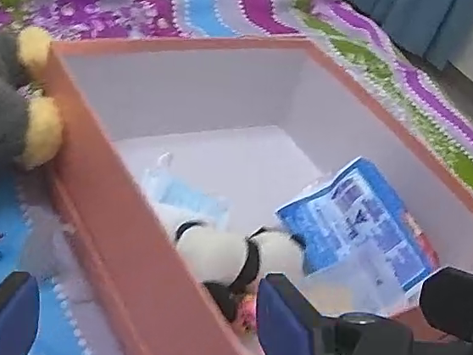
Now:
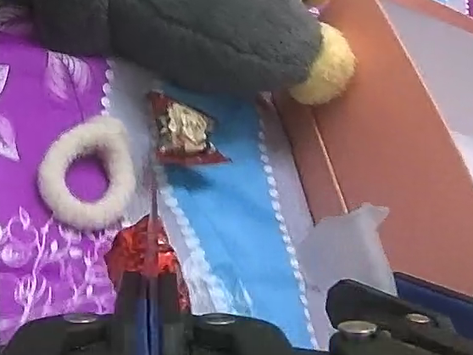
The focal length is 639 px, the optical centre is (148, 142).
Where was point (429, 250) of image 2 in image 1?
[131, 249]
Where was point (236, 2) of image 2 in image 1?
out of view
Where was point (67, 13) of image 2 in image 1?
out of view
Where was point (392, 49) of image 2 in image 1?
[79, 102]
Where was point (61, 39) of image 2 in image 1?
out of view
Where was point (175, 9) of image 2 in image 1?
out of view
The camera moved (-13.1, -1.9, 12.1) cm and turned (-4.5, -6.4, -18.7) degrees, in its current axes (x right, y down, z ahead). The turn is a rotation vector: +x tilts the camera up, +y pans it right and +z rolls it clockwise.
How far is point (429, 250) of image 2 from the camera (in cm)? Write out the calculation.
In image 1: (131, 249)
Lens distortion: too large to triangulate
Depth by eye ≈ 31.4 cm
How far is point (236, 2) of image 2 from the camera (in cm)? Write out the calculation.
In image 1: out of view, so can't triangulate
Depth by eye ≈ 36.6 cm
